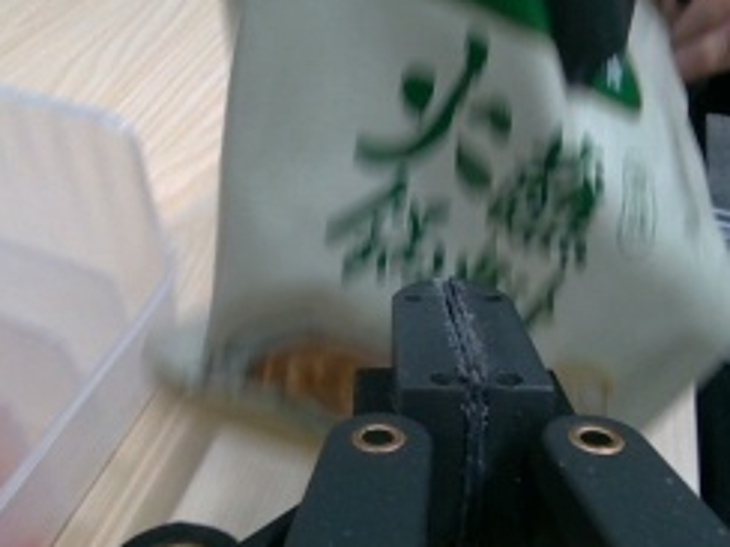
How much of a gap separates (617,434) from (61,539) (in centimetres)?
19.5

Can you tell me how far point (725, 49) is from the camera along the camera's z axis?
7.79 inches

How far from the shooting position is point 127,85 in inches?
15.56

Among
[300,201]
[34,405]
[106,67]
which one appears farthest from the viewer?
[106,67]

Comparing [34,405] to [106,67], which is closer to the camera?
[34,405]

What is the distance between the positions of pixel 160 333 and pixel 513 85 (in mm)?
159

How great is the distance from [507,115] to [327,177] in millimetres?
35

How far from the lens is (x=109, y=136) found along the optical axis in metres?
0.213

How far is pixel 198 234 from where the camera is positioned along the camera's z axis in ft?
1.000

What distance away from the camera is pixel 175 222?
31.0cm

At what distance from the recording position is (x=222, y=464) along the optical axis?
0.733 ft

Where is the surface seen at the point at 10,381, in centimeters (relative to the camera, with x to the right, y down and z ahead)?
(-13.1, 4.0, 24.1)

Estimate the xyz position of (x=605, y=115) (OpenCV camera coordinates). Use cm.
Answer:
(4.2, -2.7, 11.1)

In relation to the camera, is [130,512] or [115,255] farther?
[115,255]

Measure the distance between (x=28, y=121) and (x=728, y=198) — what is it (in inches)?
54.86

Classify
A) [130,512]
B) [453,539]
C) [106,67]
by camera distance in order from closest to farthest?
[453,539] < [130,512] < [106,67]

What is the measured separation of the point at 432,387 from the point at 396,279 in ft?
0.180

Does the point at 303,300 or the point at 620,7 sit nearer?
the point at 620,7

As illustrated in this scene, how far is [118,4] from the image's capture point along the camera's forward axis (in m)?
0.471

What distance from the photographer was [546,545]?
0.242 ft

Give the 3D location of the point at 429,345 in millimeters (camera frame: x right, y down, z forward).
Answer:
(9, 10, 88)

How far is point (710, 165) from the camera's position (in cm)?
138.8

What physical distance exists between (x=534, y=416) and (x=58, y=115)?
19.5 centimetres
